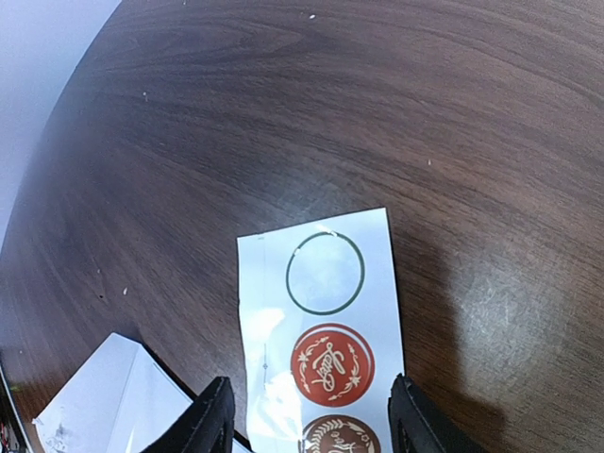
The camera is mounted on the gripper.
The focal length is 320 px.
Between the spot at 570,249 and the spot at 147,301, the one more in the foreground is the spot at 570,249.
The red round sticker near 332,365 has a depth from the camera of 0.113 m.
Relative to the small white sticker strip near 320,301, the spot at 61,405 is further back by 0.020 m.
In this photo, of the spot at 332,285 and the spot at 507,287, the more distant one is the spot at 332,285.
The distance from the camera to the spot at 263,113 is 0.158 m.
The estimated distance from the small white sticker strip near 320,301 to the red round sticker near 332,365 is 0.025 m.
